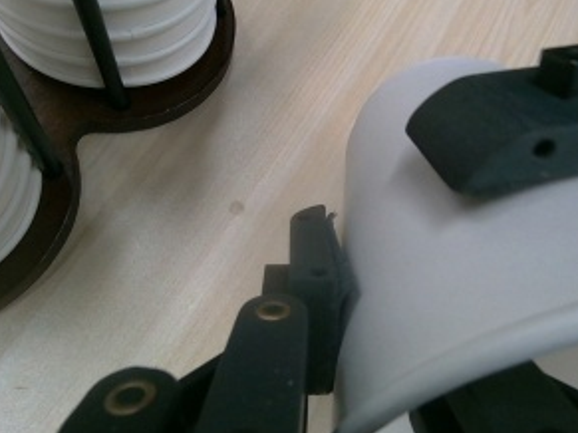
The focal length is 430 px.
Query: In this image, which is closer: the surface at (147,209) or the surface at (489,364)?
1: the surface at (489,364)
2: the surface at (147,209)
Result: 1
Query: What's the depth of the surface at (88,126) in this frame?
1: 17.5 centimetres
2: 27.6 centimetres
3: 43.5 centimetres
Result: 1
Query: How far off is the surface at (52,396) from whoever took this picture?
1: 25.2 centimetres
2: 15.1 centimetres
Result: 2
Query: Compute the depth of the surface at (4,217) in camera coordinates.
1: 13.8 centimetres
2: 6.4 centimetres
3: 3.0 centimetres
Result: 1
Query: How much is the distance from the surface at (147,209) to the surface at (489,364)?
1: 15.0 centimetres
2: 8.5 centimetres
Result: 1
